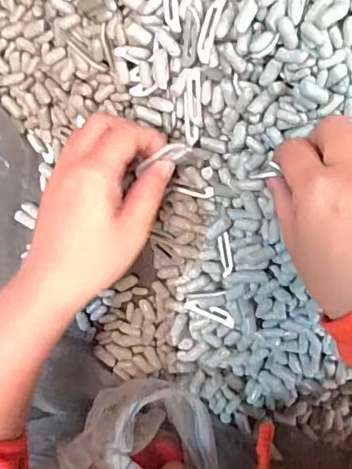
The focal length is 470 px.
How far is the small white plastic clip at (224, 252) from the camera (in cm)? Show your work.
Opposite edges: (221, 234), (228, 276)
True size ≈ 3.2 cm
Apparent size = √((228 − 221)² + (276 − 234)²) = 43 px
Distance from the camera = focal length × true size ÷ apparent size = 470 × 3.2 ÷ 43 = 35.0 cm
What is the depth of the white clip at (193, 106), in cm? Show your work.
Opposite edges: (191, 68), (193, 145)
True size ≈ 5.3 cm
Apparent size = √((193 − 191)² + (145 − 68)²) = 77 px
Distance from the camera = focal length × true size ÷ apparent size = 470 × 5.3 ÷ 77 = 32.4 cm
